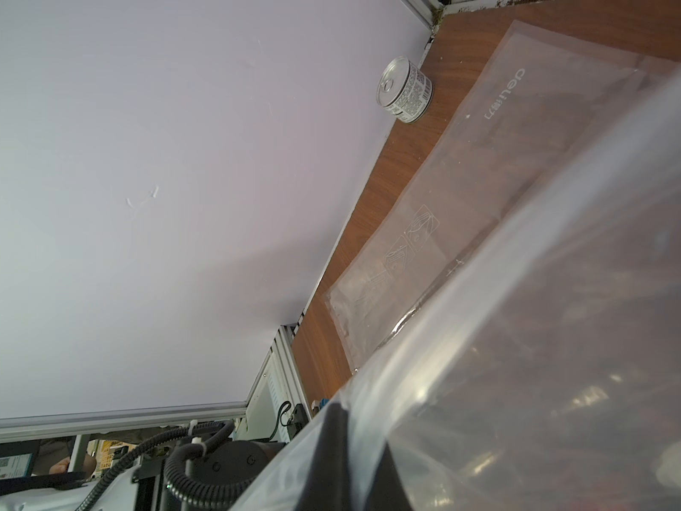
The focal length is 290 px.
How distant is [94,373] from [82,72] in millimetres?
530

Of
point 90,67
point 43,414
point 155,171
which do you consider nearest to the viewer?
point 90,67

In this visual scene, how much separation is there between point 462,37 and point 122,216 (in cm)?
64.0

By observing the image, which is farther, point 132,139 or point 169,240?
point 169,240

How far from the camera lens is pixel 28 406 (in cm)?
54.6

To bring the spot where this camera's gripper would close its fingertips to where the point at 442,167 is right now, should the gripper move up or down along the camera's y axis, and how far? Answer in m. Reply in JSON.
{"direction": "up", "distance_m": 0.178}

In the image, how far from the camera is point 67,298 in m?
0.489

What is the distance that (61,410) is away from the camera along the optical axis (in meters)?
0.582

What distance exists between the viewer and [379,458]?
2.68 inches

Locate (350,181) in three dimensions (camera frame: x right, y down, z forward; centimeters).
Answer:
(2.2, -14.9, 62.1)

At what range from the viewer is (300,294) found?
0.712 metres

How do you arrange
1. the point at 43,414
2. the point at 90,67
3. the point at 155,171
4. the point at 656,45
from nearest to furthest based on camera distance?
the point at 656,45, the point at 90,67, the point at 155,171, the point at 43,414

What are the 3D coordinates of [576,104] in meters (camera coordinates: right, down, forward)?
(0.258, -0.154, 0.323)

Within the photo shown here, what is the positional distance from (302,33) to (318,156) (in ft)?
0.613

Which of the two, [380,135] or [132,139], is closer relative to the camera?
[132,139]

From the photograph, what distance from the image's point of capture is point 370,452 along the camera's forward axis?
0.232ft

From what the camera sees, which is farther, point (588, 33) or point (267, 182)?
point (267, 182)

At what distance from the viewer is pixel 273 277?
0.654 metres

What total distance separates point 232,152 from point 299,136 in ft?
0.410

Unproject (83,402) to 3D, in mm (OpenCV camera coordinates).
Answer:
(-555, 295, 595)

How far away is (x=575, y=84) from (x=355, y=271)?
381mm

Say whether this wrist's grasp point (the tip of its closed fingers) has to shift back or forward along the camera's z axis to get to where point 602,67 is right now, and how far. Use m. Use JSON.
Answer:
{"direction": "forward", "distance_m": 0.215}

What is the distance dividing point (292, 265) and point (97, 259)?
360 millimetres

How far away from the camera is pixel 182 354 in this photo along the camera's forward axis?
0.647 m

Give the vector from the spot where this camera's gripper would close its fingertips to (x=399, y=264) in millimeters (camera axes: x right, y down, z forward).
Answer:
(99, -37, 374)

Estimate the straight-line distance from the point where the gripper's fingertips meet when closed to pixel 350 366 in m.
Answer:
0.422

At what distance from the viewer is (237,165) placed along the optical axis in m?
0.511
